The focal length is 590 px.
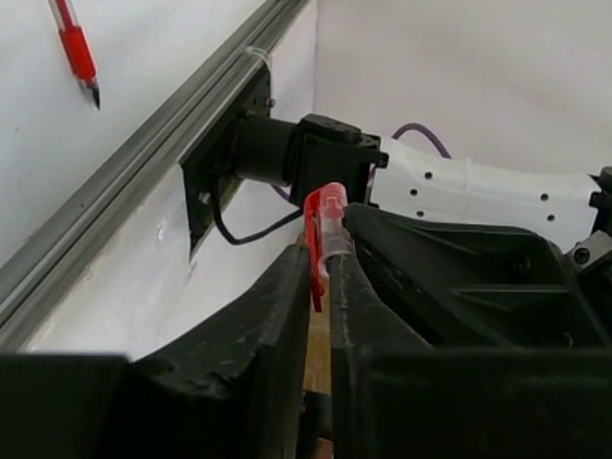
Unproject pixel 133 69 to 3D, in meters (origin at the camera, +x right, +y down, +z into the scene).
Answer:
(-0.111, -0.104, 0.381)

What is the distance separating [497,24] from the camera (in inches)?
27.74

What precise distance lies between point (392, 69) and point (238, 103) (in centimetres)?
31.3

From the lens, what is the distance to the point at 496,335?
6.48 inches

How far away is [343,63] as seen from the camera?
0.806m

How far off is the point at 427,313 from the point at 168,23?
327 millimetres

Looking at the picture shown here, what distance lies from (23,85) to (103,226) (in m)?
0.134

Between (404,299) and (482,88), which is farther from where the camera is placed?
(482,88)

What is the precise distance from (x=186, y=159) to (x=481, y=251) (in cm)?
32.9

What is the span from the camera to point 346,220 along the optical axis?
16.8 cm

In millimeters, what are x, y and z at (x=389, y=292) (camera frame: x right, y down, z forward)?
(23, 17, 162)

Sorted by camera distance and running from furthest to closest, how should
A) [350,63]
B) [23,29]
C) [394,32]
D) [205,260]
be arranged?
1. [350,63]
2. [394,32]
3. [205,260]
4. [23,29]

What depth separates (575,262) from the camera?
201 millimetres

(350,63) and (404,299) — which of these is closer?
(404,299)

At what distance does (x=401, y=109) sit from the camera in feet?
2.704

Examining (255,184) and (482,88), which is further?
(482,88)

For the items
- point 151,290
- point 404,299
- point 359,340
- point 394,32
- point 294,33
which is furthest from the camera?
point 394,32

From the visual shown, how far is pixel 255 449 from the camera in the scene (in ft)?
0.266

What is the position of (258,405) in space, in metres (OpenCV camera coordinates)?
(-0.006, 0.024, 0.083)

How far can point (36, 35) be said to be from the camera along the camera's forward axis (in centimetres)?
28.8

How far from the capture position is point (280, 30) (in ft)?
2.162

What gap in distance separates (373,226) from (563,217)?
38.2 cm

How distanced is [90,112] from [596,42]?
23.76 inches
